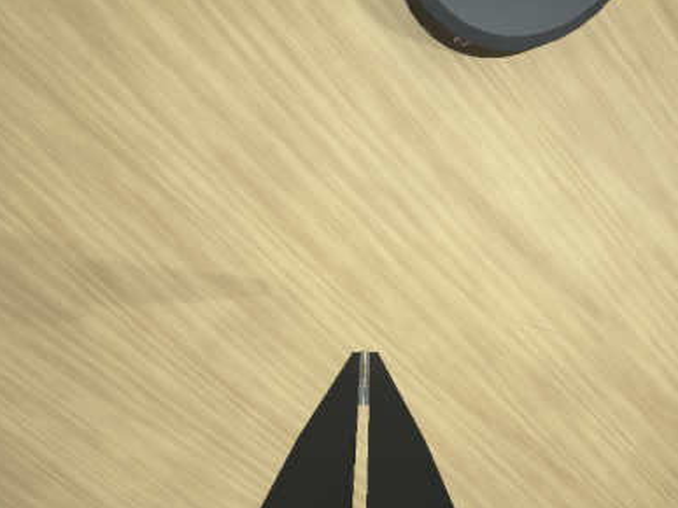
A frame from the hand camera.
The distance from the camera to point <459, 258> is 20 centimetres.
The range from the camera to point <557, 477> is 25 centimetres.
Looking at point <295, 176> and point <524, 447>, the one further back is point <524, 447>.
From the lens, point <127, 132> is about 20 centimetres away.
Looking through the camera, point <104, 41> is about 18 centimetres away.
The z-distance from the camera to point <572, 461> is 24 centimetres.
